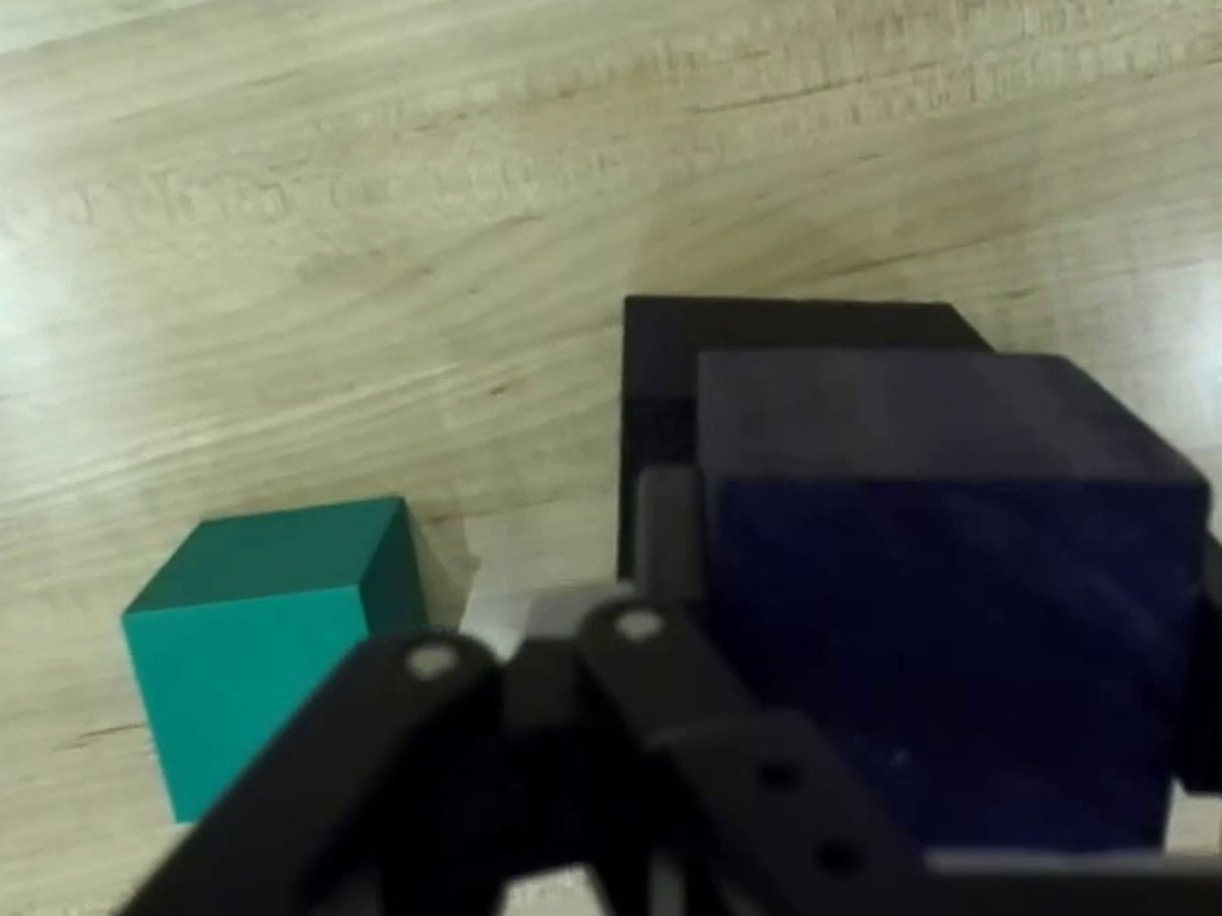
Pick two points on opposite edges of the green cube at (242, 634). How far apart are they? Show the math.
True span ≈ 6.3 cm
Edges: (145, 716), (402, 500)
Apparent span = sqrt((402 - 145)^2 + (716 - 500)^2) = 336 px
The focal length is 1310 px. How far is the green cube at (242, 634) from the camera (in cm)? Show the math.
Depth = focal length * true span / apparent span = 1310 * 6.3 / 336 = 24.6 cm
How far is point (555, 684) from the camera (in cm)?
12.2
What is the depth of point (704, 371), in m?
0.170
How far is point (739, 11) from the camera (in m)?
0.248
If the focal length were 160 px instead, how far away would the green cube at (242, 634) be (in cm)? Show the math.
Depth = focal length * true span / apparent span = 160 * 6.3 / 336 = 3.0 cm
